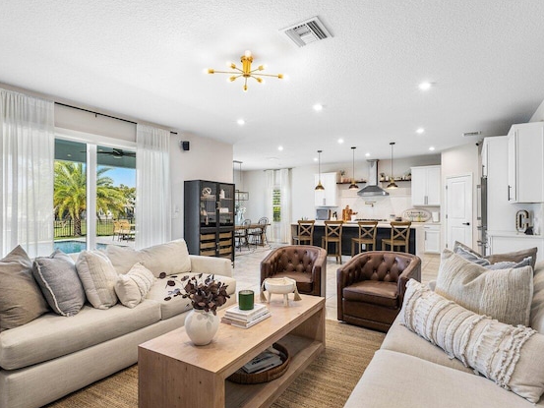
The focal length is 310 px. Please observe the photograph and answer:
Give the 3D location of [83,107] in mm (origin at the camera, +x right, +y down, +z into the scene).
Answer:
(-2550, -1304, 4270)

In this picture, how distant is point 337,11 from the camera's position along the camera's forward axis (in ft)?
7.27

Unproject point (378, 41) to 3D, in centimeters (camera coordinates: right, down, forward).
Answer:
(89, -136, 260)

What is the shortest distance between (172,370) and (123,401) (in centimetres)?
75

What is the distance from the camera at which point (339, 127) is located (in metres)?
5.38

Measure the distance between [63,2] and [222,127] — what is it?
3.28 m

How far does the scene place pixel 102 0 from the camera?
213 centimetres

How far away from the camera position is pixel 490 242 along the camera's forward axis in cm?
462

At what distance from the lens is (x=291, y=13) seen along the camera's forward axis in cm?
224

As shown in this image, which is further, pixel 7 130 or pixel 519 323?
pixel 7 130

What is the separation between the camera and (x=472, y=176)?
6.61 m

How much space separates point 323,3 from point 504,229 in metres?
4.84

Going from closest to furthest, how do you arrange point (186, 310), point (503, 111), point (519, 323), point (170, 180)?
point (519, 323) → point (186, 310) → point (503, 111) → point (170, 180)

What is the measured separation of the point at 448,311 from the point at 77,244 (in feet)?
14.9

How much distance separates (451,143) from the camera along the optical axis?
6.53 meters

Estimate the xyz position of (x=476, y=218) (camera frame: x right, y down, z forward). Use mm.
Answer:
(4411, 316, 6614)

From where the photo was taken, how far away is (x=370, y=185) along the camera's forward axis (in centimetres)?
856

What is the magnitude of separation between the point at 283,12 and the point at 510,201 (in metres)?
4.54

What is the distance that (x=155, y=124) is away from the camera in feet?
17.2

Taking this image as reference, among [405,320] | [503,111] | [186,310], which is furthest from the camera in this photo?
[503,111]

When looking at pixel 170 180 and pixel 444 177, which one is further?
pixel 444 177

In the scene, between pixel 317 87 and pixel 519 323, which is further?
pixel 317 87

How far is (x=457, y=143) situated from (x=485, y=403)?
647 cm
